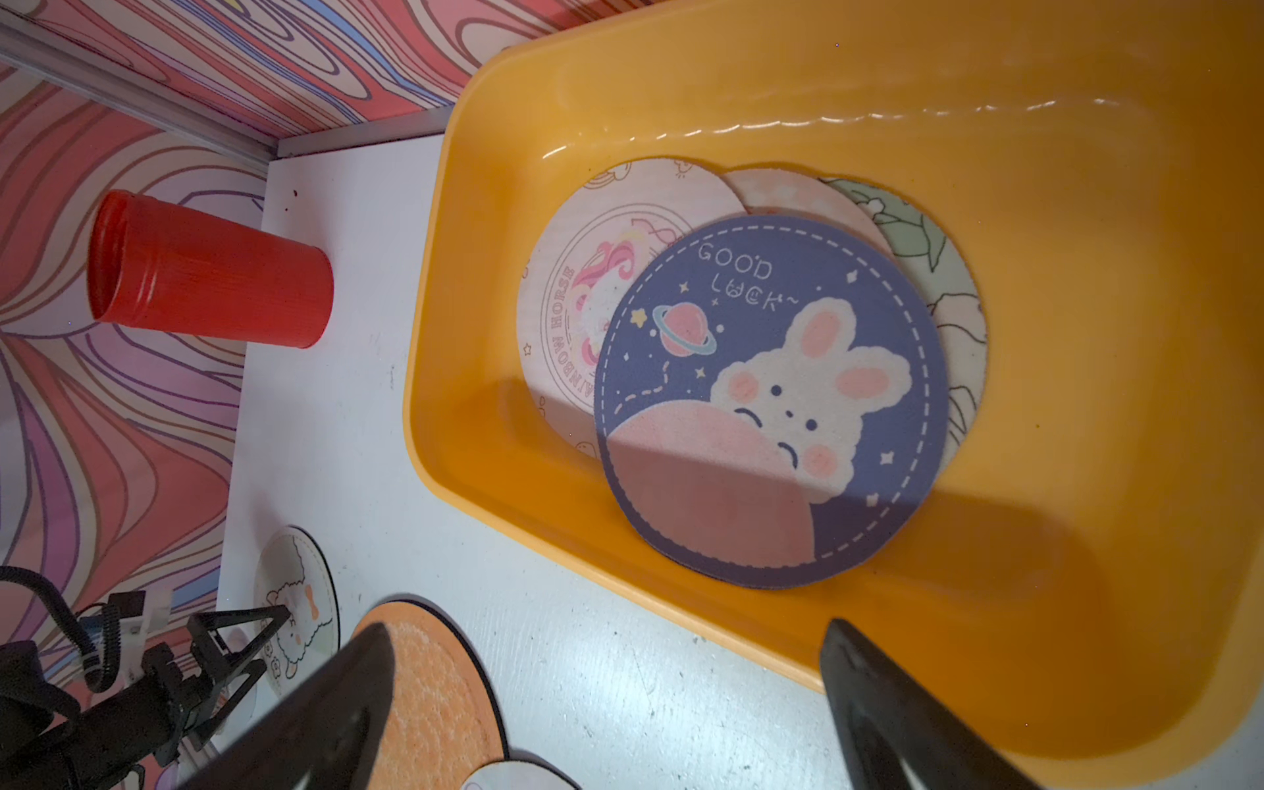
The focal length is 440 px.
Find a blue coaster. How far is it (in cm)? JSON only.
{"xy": [770, 401], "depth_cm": 23.6}
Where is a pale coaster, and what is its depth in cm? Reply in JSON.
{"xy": [647, 201], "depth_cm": 28.2}
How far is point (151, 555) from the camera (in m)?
0.56
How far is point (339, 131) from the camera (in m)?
0.49
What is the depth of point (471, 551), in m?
0.35
